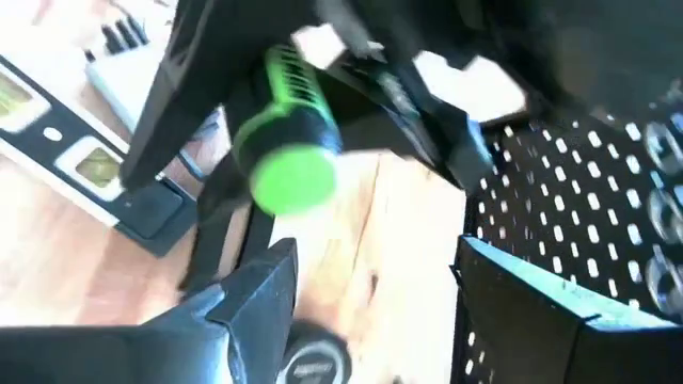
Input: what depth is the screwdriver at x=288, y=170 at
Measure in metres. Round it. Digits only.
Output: 0.08
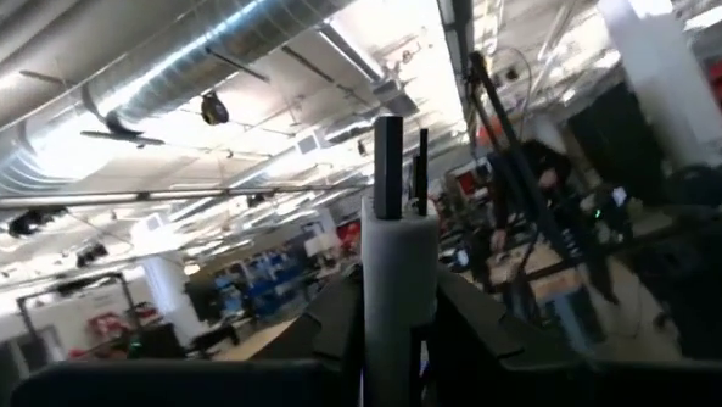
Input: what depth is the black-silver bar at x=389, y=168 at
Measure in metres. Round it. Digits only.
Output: 0.07
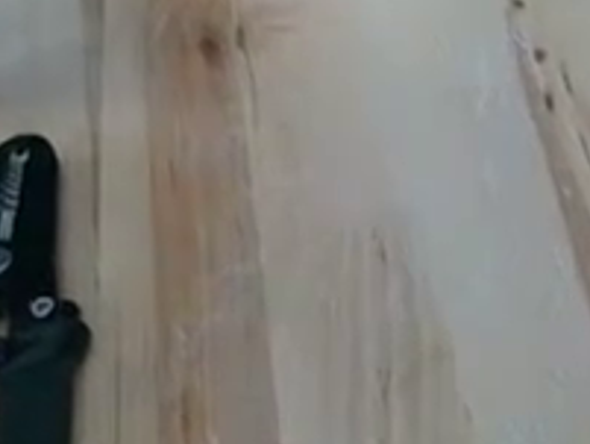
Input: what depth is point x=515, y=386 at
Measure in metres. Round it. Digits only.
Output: 0.21
